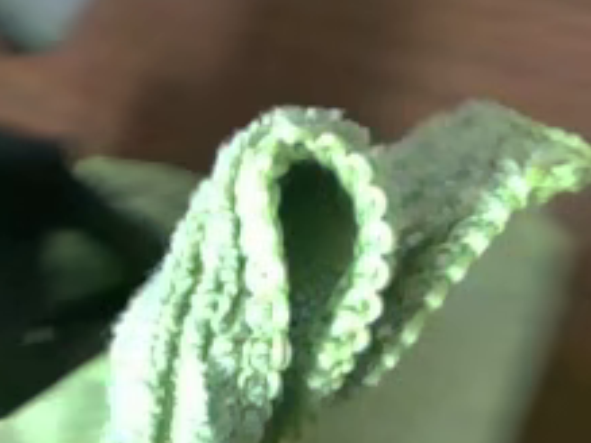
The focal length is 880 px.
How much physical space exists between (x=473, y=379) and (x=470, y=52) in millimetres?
87

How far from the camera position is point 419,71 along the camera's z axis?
0.249 metres

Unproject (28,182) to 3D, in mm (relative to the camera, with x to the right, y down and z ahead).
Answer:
(-52, -8, 166)

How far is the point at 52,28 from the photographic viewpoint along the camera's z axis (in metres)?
0.191

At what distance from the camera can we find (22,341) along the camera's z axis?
193 millimetres

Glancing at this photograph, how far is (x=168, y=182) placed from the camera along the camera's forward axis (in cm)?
27.5

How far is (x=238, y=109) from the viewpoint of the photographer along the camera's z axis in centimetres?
27.2

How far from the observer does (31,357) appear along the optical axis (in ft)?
0.661

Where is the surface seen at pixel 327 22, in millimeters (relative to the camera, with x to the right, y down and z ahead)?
(9, -60, 265)

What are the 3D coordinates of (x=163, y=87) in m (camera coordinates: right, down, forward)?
(-0.044, -0.044, 0.287)

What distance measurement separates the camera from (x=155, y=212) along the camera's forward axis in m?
0.266

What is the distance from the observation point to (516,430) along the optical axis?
0.220 metres

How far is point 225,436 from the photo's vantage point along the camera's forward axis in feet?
0.272
